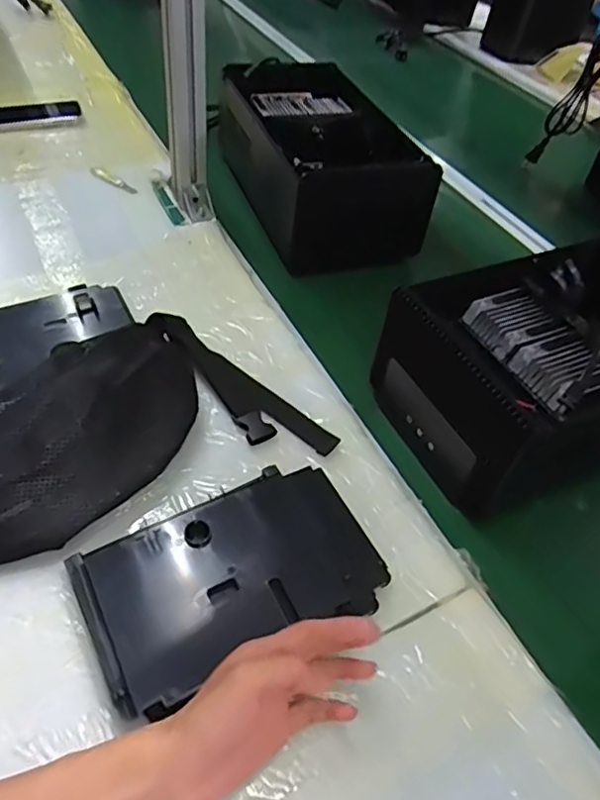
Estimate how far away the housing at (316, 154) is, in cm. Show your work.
Edges: (228, 167), (440, 167)
Physical span ≈ 29.8 cm
Apparent span = 440 - 228 = 212 px
Focal length ≈ 590 px
Distance = focal length * physical span / apparent span = 590 * 29.8 / 212 = 82.9 cm
